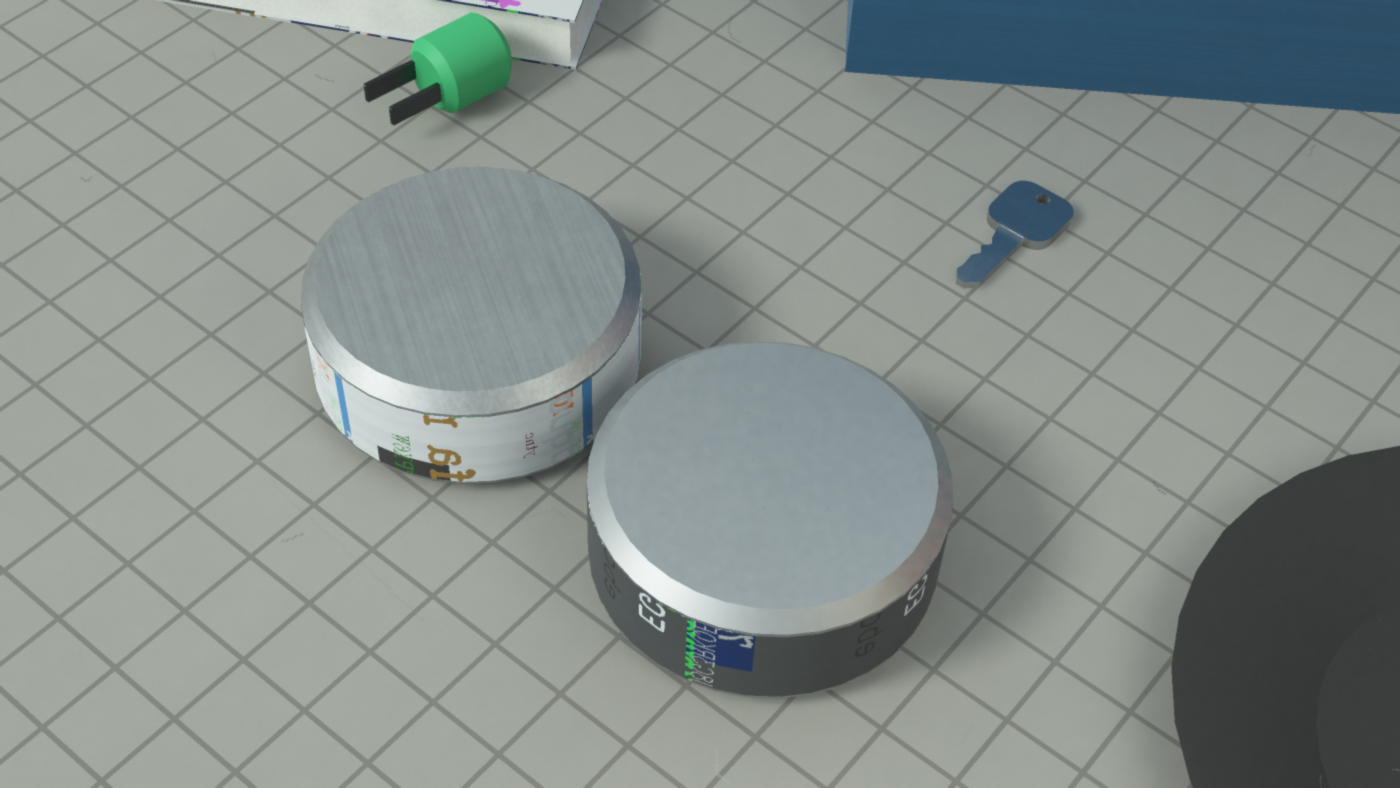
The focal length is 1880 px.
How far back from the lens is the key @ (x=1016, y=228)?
53.0 cm
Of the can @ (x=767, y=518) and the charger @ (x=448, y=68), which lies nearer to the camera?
the can
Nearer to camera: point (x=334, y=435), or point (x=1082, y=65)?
point (x=334, y=435)
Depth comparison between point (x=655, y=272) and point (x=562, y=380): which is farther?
point (x=655, y=272)
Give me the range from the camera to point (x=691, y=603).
41.0 cm
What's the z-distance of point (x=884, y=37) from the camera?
56.4 cm
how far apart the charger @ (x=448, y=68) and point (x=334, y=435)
12.3 cm
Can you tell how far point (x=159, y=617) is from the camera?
44.2 cm
